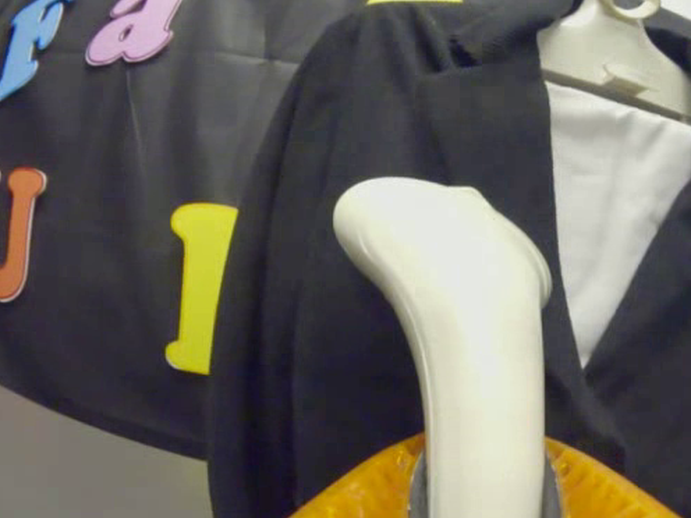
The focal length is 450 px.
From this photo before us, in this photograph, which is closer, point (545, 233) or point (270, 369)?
point (545, 233)

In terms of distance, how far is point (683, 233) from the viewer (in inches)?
8.04

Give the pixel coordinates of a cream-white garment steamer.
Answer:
(468, 407)

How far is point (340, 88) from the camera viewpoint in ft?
0.81

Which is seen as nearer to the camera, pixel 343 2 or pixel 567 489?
pixel 567 489

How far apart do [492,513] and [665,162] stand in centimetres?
26.5

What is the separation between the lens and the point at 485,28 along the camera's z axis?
9.18 inches

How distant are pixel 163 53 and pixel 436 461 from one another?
2.982ft

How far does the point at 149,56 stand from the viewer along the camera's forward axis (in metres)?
0.74

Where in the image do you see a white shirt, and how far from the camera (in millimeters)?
(615, 199), 229 millimeters

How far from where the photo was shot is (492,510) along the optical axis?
0.09 metres

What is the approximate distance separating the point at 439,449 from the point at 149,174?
2.551ft

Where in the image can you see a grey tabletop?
[22, 461]

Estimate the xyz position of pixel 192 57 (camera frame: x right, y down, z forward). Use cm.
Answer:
(-32.5, -42.0, 73.8)

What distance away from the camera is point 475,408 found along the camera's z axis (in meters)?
0.10

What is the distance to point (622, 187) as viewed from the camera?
0.23 meters

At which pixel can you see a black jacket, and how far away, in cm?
(330,134), 24.5 cm

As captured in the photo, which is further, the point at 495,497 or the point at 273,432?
the point at 273,432

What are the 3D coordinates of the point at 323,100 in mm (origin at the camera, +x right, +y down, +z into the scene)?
(-18, -105, 250)

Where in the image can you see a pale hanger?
(615, 52)

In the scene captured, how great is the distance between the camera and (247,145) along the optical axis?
2.418 ft

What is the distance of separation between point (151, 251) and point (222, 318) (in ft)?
1.81
